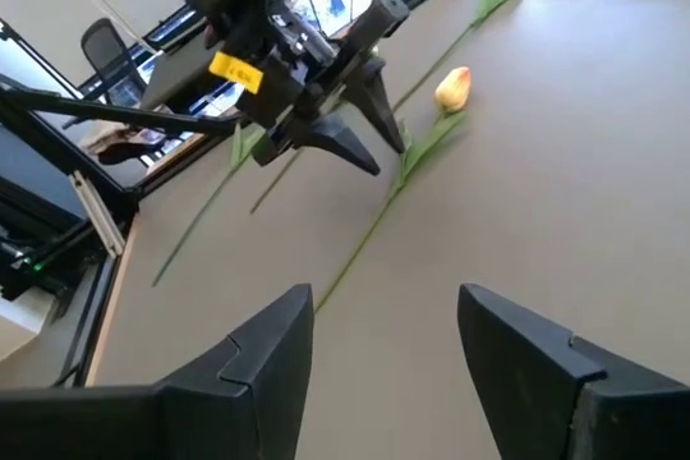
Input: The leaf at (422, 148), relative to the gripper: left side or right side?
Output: Right.
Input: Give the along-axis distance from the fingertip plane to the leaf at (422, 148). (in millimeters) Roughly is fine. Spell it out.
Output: Three hundred millimetres.
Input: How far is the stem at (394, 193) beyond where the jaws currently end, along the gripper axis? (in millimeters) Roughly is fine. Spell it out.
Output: Two hundred seventy-four millimetres.
